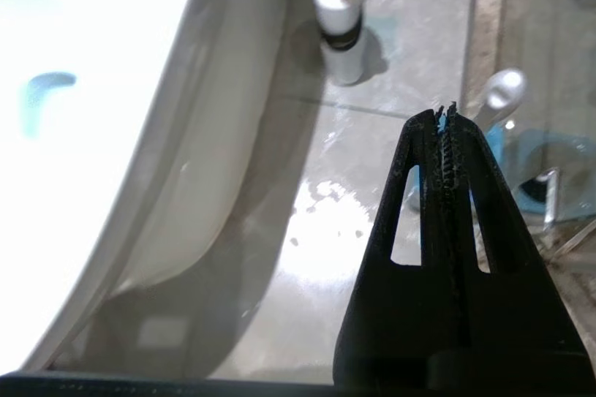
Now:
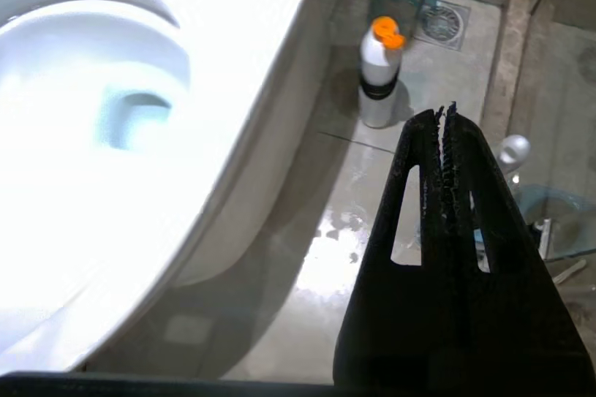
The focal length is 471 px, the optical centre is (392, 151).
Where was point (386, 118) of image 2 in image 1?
[358, 73]
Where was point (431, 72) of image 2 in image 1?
[403, 14]
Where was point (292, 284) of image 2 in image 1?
[274, 268]
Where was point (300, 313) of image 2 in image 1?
[286, 299]
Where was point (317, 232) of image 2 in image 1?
[294, 210]
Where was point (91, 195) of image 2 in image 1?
[7, 202]
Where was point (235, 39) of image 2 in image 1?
out of view
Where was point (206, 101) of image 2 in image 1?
[102, 71]
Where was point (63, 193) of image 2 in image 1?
out of view
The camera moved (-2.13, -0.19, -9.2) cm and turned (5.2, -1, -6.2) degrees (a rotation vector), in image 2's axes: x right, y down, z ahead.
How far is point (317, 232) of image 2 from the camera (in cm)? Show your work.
Same point in image 1: (294, 210)
Lens distortion: small
Corrected for the turn = (294, 210) rotated by (-5.2, 1, 6.2) degrees = (293, 243)
Parallax in x = 293 − 317 = -24 px
Pixels from centre = 293 − 392 = -99 px
Depth = (focal length × move right − pixels from centre × move ahead) / parallax = (471 × (-2.13) − (-99) × (-9.2)) / (-24) = (-1003.23 − 910.8) / (-24) = -1914.03 / (-24) = 79.8 cm
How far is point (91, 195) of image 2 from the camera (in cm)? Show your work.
Same point in image 1: (7, 202)
Lens distortion: too large to triangulate
Depth ≈ 55.3 cm
